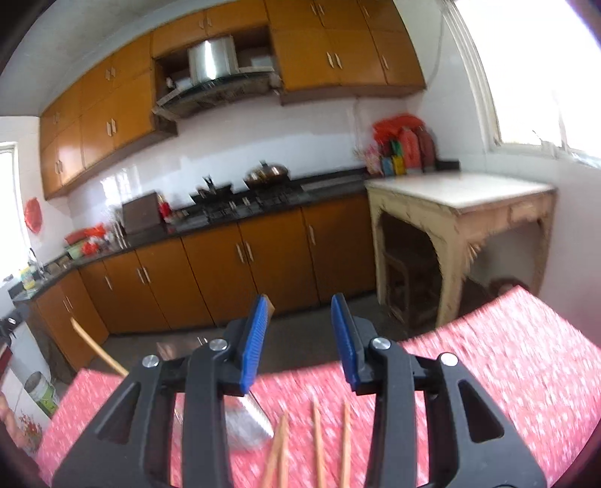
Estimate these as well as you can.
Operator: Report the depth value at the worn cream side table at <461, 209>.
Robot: The depth is 511 millimetres.
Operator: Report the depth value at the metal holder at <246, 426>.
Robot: The depth is 211 millimetres.
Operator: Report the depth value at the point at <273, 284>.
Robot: The depth is 1399 millimetres.
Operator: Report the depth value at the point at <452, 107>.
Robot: The depth is 1118 millimetres.
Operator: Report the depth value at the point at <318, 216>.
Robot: The depth is 1297 millimetres.
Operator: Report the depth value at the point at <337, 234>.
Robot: The depth is 1341 millimetres.
